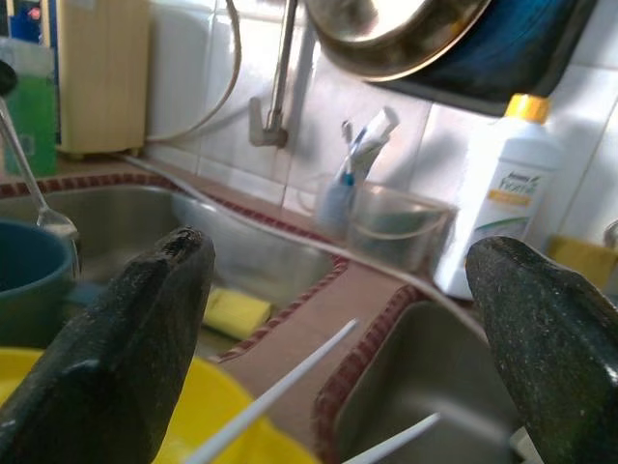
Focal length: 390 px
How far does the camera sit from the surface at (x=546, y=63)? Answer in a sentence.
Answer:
Along the camera's viewing axis, the surface at (x=546, y=63) is 0.411 m out.
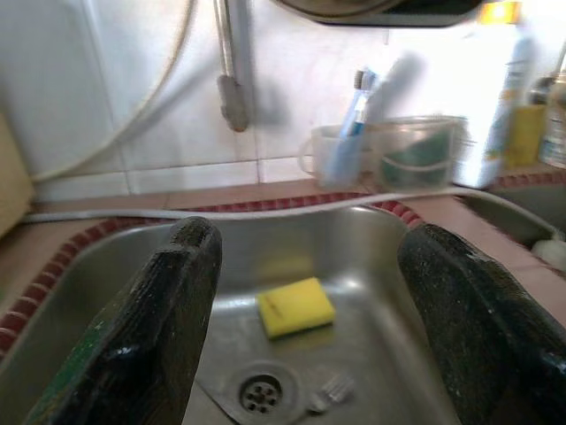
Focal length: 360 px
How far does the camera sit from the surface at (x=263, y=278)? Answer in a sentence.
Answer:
Along the camera's viewing axis, the surface at (x=263, y=278) is 0.524 m out.
